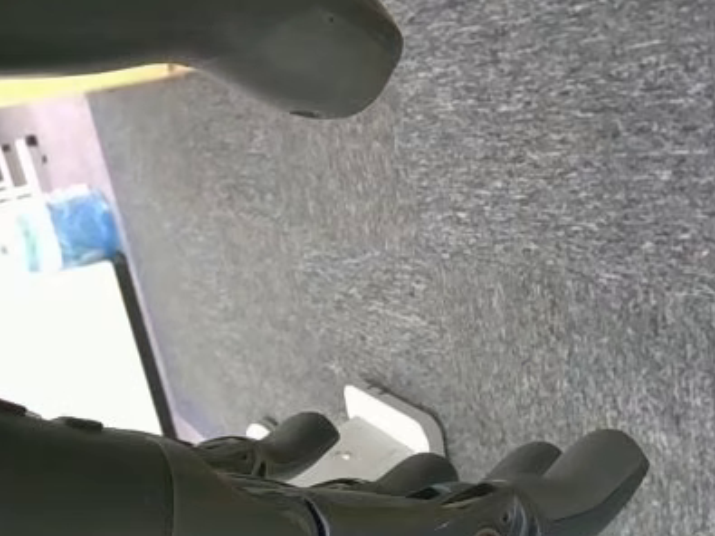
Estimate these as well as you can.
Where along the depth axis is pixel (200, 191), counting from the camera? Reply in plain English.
Looks like 2.26 metres.

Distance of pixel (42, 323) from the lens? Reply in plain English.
Roughly 3.45 metres from the viewpoint.

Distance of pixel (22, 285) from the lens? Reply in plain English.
About 3.44 metres from the camera.

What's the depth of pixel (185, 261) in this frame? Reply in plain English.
2.69 metres from the camera.

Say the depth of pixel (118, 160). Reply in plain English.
I'd estimate 3.11 metres.

